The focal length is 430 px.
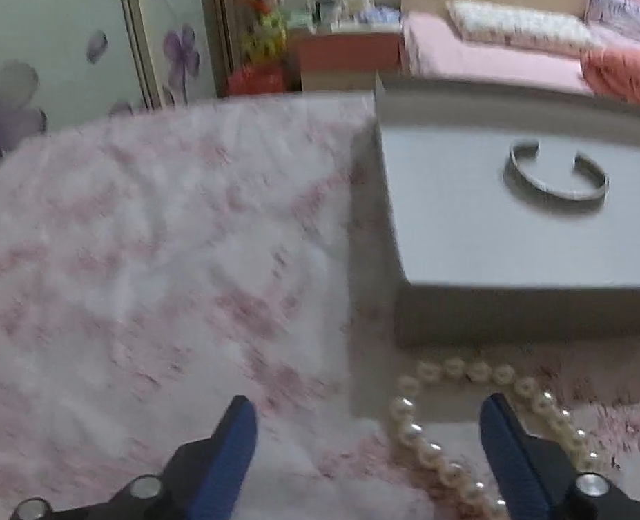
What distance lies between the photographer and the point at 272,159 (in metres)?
0.27

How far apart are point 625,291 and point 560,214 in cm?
9.1

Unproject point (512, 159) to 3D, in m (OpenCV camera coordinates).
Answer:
(0.112, -0.061, 0.228)

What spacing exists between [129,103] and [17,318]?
125.0 centimetres

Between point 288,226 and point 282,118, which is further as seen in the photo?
point 282,118

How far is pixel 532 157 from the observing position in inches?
9.78

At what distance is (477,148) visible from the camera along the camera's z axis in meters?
0.26

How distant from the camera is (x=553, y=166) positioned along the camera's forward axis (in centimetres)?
24.0

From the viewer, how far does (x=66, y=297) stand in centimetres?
19.3

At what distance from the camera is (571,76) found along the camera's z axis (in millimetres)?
1199

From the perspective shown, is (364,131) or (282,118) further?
(282,118)

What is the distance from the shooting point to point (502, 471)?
0.277 feet

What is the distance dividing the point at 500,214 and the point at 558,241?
3.4 cm

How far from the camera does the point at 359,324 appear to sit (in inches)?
6.51

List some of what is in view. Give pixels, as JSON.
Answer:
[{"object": "pearl necklace", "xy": [462, 443]}]

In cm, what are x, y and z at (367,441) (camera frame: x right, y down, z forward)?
(1.5, 5.9, 13.0)

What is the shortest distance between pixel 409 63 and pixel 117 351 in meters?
1.56

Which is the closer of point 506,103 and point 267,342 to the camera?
point 267,342
